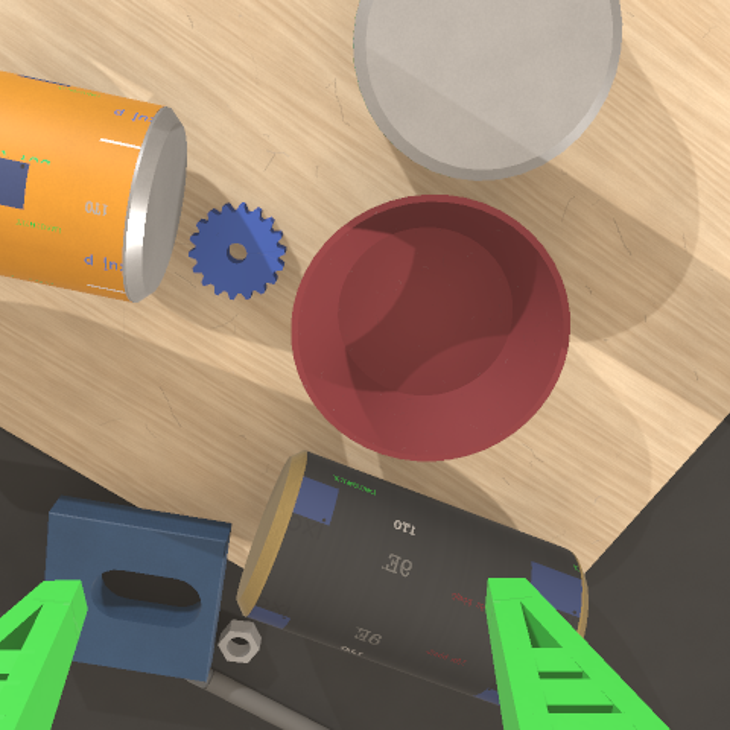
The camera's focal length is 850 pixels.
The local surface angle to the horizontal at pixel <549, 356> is 65 deg.
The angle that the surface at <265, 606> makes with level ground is 22 deg.
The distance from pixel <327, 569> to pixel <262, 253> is 4.6 in.
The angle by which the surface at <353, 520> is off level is 53 deg.
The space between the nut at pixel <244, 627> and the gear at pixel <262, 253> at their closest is 6.0 in.
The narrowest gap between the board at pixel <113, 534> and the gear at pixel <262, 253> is 3.9 in.
